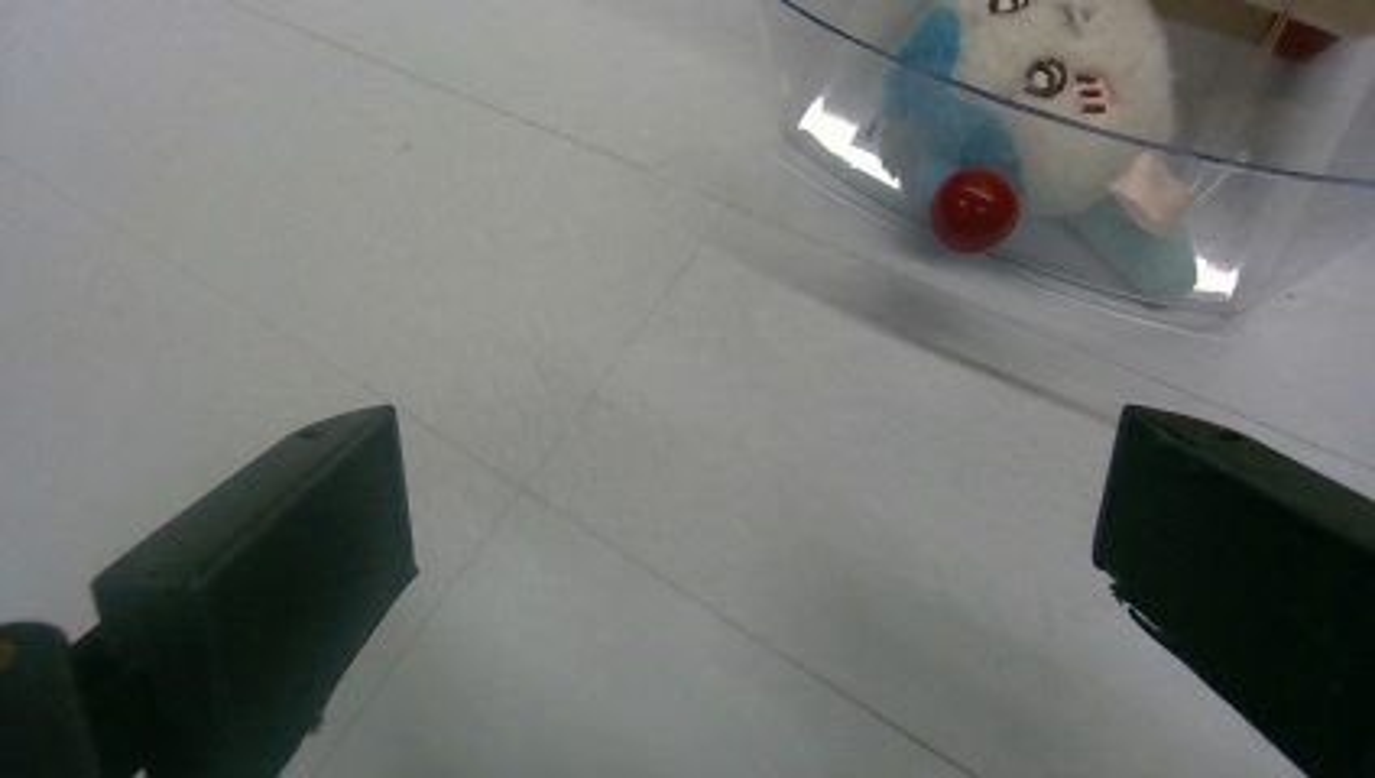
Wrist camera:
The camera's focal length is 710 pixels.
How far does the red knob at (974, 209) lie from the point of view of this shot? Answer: Estimated at 138 mm.
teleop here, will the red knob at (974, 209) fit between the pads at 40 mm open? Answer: Yes
